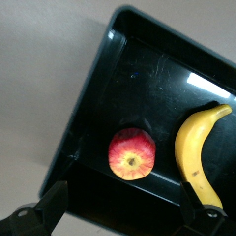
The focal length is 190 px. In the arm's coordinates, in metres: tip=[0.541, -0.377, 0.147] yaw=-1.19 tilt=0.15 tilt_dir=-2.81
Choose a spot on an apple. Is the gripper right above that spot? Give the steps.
Apple: at (131, 153)
Where the gripper would land: (128, 151)
Offset right in the picture ~ 0.005 m
Offset up in the picture ~ -0.004 m
Picture right, in the arm's axes = (cos(yaw), sin(yaw)) = (cos(-1.19), sin(-1.19)) = (0.372, -0.928)
Picture up, in the arm's axes = (-sin(yaw), cos(yaw)) = (0.928, 0.372)
Move = offset right * picture right + offset up * picture up = 0.005 * (0.372, -0.928) + (-0.004) * (0.928, 0.372) = (-0.002, -0.006) m
Target = tip + move = (0.541, -0.377) + (-0.002, -0.006) = (0.539, -0.383) m
Distance to move = sqrt((-0.002)**2 + (-0.006)**2) = 0.006 m
Lined up (within 0.02 m)? 0.006 < 0.02, so yes
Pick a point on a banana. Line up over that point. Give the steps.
Banana: at (193, 153)
Where the gripper would land: (128, 151)
Offset right in the picture ~ 0.094 m
Offset up in the picture ~ -0.016 m
Picture right, in the arm's axes = (cos(yaw), sin(yaw)) = (cos(-1.19), sin(-1.19)) = (0.372, -0.928)
Picture up, in the arm's axes = (-sin(yaw), cos(yaw)) = (0.928, 0.372)
Move = offset right * picture right + offset up * picture up = 0.094 * (0.372, -0.928) + (-0.016) * (0.928, 0.372) = (0.020, -0.093) m
Target = tip + move = (0.541, -0.377) + (0.020, -0.093) = (0.561, -0.470) m
Distance to move = sqrt(0.020**2 + (-0.093)**2) = 0.095 m
Lined up before the move (within 0.02 m)? 0.095 >= 0.02, so no
